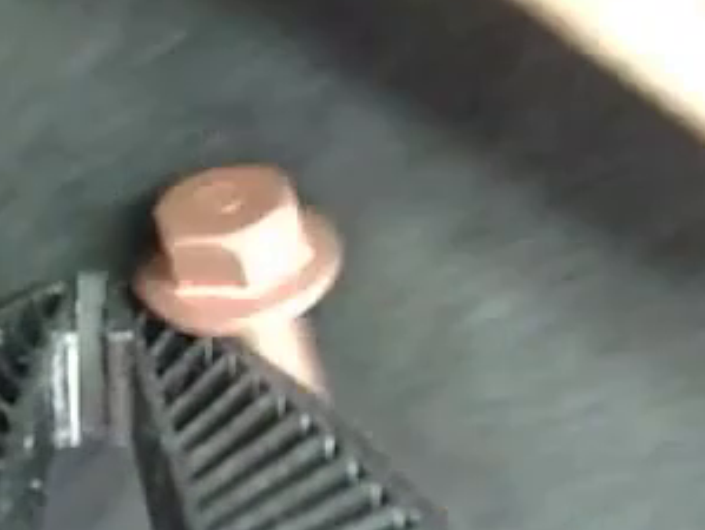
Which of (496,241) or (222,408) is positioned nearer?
(222,408)

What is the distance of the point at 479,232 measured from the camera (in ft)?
0.429

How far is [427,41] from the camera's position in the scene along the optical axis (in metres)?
0.119

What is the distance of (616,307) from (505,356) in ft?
0.050

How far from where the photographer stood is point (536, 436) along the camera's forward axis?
14.6cm

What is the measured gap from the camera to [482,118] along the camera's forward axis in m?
0.124

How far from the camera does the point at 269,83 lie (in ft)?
0.378

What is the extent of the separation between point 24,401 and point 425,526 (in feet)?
0.134

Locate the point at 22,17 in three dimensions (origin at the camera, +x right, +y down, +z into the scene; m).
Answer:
(-0.034, -0.025, 0.104)

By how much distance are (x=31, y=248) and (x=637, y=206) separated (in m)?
0.073

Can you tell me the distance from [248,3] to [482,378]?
58mm

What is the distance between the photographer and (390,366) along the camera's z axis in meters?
0.136

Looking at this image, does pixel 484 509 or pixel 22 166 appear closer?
pixel 22 166

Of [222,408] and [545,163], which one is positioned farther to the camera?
[545,163]

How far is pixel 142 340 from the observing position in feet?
0.377

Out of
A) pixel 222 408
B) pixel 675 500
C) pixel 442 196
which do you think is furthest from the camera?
pixel 675 500

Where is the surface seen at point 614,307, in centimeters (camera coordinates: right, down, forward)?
(3.3, 0.5, 14.0)

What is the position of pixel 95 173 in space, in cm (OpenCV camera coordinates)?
(-2.8, -1.0, 11.3)

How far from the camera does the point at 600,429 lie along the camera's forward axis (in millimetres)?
148

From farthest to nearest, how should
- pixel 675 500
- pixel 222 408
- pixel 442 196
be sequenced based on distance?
pixel 675 500, pixel 442 196, pixel 222 408

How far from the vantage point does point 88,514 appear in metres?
0.130

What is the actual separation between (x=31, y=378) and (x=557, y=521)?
78 millimetres

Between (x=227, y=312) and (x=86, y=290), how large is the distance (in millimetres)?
17
